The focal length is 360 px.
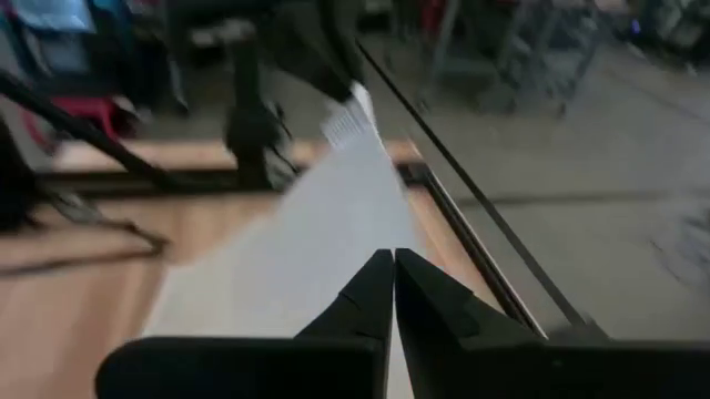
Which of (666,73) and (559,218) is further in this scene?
(666,73)

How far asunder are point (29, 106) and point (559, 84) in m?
4.083

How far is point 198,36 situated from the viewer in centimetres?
22.9

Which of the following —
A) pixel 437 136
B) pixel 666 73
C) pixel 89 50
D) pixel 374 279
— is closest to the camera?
pixel 374 279

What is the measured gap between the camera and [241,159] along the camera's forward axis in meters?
0.652

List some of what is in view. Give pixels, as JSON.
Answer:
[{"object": "napkin", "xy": [322, 232]}]

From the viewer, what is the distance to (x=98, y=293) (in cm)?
47.9

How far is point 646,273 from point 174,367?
8.026 feet

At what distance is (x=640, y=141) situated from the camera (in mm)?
3242

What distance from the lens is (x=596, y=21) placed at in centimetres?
325.5

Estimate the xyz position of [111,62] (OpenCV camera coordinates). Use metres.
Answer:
(-1.453, -0.822, 2.094)

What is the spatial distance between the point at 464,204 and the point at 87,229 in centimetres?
191.8

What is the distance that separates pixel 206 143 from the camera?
31.13 inches

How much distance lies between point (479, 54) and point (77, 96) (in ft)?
10.152

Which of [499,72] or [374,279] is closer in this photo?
[374,279]

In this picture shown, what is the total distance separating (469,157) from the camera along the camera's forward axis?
2610 mm

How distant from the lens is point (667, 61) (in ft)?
13.412

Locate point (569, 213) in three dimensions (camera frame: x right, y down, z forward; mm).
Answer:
(1325, 72, 2232)
